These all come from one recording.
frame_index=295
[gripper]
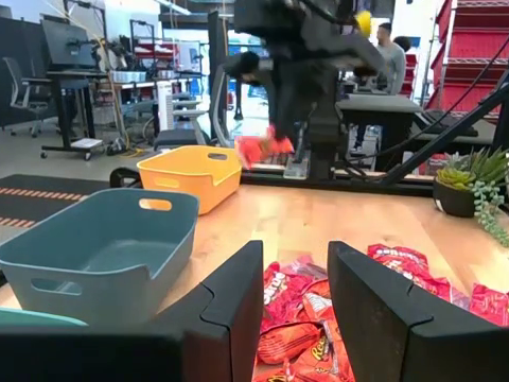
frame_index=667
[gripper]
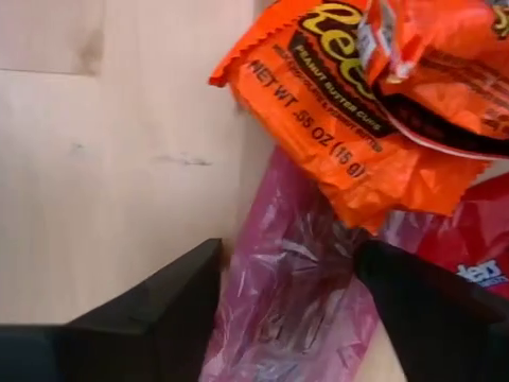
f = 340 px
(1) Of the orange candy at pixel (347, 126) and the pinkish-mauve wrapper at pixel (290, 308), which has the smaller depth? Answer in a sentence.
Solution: The nearer to the camera, of the orange candy at pixel (347, 126) and the pinkish-mauve wrapper at pixel (290, 308), is the orange candy.
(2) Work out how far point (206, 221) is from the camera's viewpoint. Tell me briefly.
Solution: The distance between the lens and point (206, 221) is 0.10 metres.
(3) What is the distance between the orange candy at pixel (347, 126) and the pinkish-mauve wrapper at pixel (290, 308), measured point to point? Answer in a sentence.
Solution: The vector from the orange candy at pixel (347, 126) to the pinkish-mauve wrapper at pixel (290, 308) has a length of 0.05 metres.
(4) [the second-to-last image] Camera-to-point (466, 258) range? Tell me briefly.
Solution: In camera coordinates, point (466, 258) has a depth of 0.47 metres.
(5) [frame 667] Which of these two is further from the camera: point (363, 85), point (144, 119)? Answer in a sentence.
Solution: Of the pair point (363, 85) and point (144, 119), the one farther out is point (144, 119).
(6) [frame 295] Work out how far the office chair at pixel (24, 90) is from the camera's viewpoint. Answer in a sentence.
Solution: Seen from the camera, the office chair at pixel (24, 90) lies at a depth of 3.90 metres.
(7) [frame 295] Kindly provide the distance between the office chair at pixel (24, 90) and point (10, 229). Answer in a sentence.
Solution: As the crow flies, the office chair at pixel (24, 90) to point (10, 229) is 2.43 metres.
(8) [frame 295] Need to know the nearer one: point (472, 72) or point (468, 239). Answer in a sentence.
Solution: Of point (472, 72) and point (468, 239), the camera is closer to point (468, 239).
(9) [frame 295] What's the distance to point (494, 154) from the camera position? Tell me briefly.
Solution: Point (494, 154) sits 0.61 metres from the camera.
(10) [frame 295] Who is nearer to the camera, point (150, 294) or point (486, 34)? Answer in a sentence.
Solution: Comparing how far point (150, 294) and point (486, 34) are from the camera, the nearer is point (150, 294).
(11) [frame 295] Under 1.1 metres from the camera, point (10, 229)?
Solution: no
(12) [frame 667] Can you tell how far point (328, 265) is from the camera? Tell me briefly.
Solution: The camera sees point (328, 265) at a depth of 0.09 metres.
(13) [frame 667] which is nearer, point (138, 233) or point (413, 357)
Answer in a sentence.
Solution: Between point (138, 233) and point (413, 357), the one closer to the camera is point (413, 357).
